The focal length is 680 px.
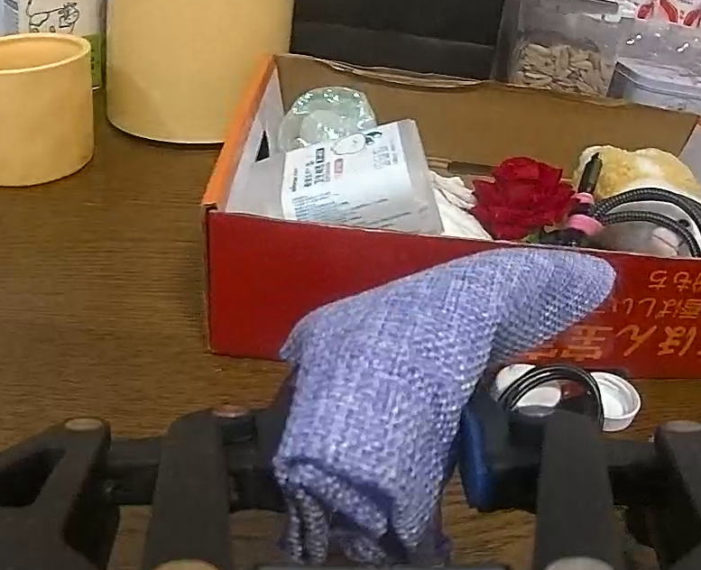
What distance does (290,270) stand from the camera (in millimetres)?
259

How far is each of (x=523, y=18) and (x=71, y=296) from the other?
1.486 feet

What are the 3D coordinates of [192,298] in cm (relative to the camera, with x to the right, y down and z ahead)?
(-7.6, 0.7, 32.0)

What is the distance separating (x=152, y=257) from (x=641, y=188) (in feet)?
0.866

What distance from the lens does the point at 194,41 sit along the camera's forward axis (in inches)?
16.49

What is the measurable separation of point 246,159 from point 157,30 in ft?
0.553

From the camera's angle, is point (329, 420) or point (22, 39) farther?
point (22, 39)

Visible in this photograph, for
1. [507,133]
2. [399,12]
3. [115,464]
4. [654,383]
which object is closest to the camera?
[115,464]

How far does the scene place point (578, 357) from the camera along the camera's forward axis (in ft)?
0.943

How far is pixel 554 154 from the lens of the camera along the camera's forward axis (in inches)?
18.62

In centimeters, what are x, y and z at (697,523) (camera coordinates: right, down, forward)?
(4.1, 3.0, 7.0)

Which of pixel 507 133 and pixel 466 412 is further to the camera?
pixel 507 133

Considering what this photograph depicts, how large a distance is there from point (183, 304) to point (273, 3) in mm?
238

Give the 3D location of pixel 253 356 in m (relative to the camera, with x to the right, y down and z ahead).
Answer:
(-0.041, 0.031, 0.287)

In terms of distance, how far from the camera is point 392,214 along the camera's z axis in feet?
0.923

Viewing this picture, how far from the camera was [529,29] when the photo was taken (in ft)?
1.844

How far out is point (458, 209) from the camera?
1.167ft

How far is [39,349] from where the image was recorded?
0.274 metres

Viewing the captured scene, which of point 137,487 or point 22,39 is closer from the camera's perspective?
point 137,487

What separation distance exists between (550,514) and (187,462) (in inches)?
1.90

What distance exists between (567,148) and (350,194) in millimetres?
254

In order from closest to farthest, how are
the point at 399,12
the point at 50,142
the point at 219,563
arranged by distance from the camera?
1. the point at 219,563
2. the point at 50,142
3. the point at 399,12

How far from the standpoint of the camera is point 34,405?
9.74 inches
